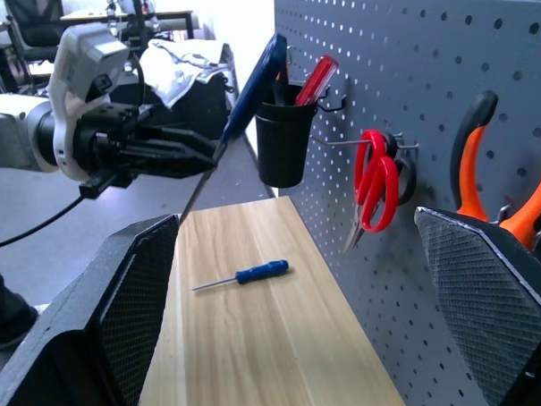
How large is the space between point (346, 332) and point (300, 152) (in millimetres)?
239

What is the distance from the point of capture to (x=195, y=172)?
30.9 centimetres

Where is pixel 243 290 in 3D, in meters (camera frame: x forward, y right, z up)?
(0.529, -0.040, -0.130)

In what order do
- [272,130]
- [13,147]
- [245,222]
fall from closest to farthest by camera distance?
[13,147], [272,130], [245,222]

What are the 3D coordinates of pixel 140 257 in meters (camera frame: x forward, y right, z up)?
(0.075, -0.028, -0.012)

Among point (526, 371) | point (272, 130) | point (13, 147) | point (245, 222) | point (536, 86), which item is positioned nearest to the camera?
point (526, 371)

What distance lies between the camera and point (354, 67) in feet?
1.191

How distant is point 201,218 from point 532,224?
0.581 metres

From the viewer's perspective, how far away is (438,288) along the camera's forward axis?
0.315ft

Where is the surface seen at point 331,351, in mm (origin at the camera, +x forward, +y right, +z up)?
(436, 75, -183)

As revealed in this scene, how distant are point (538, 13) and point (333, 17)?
0.824ft

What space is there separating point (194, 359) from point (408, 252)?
28.8 centimetres

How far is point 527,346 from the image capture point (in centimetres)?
6.3

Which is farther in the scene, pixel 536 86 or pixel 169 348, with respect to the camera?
pixel 169 348

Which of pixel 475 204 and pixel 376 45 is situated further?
pixel 376 45

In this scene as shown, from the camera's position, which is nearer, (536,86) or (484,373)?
(484,373)

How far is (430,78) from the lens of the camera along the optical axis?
0.258 meters

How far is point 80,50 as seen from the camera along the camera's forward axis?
248 mm

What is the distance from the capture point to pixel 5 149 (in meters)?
0.312

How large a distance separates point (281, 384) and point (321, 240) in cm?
23.7

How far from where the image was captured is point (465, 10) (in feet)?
0.719

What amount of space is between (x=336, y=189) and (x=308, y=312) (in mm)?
174

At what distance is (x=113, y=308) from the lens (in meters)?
0.063
